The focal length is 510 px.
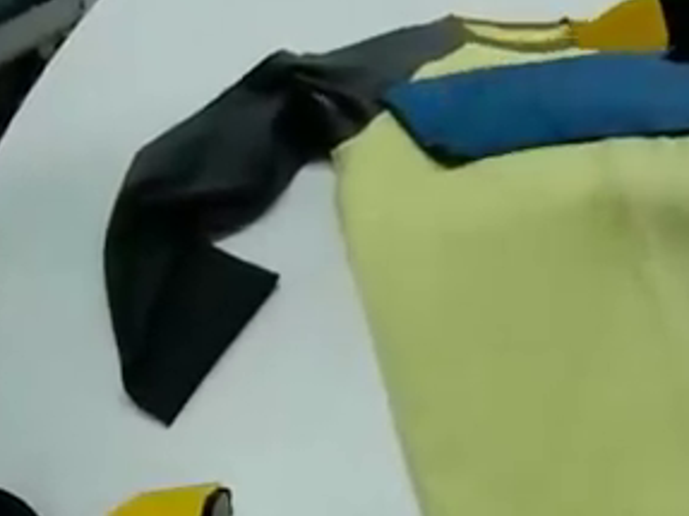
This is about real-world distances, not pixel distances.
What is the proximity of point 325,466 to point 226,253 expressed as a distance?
0.397 feet

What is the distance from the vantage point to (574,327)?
0.21 meters

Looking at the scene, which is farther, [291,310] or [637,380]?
[291,310]

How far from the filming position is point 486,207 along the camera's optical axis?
0.870 ft

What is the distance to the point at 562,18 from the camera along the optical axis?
1.429ft

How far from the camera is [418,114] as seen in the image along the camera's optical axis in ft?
1.04

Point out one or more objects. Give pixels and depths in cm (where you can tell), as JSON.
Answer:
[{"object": "yellow shirt", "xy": [630, 339], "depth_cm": 20.2}, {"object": "white table", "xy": [56, 387]}, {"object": "grey sleeve", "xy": [212, 207], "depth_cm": 27.7}]

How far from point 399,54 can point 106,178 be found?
237mm

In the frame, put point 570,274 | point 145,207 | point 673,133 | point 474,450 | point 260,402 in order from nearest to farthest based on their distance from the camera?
1. point 474,450
2. point 260,402
3. point 570,274
4. point 145,207
5. point 673,133

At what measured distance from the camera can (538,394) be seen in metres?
0.19

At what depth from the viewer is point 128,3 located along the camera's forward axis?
0.57 meters

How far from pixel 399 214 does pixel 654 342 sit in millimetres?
143

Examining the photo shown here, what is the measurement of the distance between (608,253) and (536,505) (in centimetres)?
13.9

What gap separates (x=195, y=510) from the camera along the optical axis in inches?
3.93

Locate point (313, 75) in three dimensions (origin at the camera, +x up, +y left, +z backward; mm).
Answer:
(123, 27, -340)

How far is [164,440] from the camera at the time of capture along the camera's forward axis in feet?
0.66

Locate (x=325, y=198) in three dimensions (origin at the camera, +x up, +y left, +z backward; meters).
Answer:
(0.033, 0.011, -0.286)

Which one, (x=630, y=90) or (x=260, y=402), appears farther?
(x=630, y=90)
